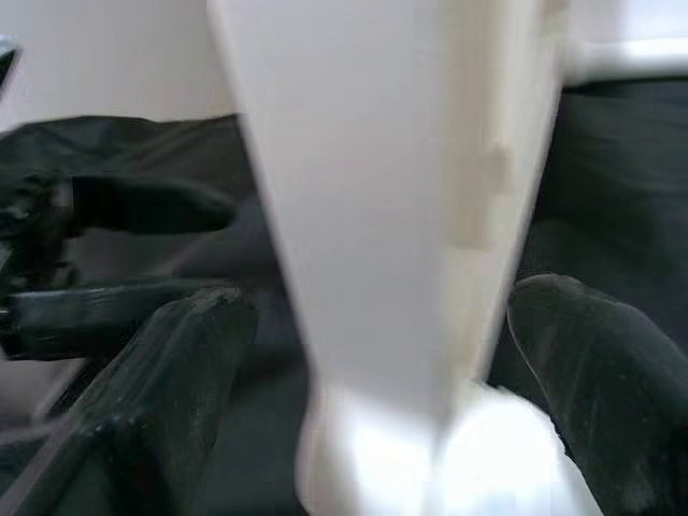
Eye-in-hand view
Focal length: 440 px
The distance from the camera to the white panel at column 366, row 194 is 3 inches.
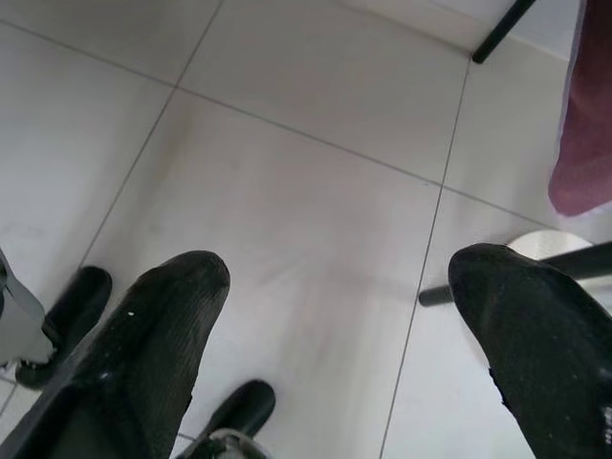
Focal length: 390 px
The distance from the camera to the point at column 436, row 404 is 26 inches.
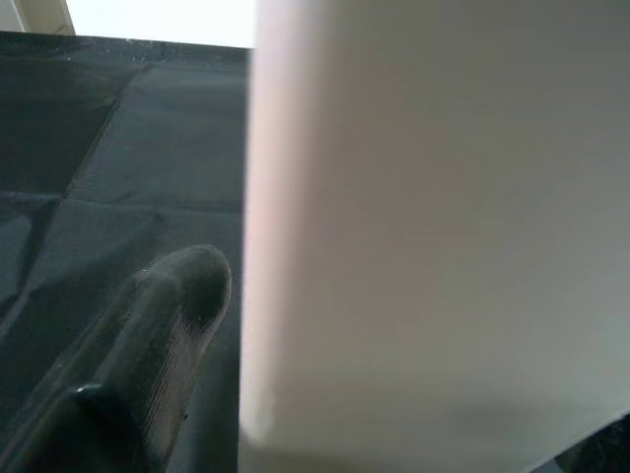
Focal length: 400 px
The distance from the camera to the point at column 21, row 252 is 8 inches.
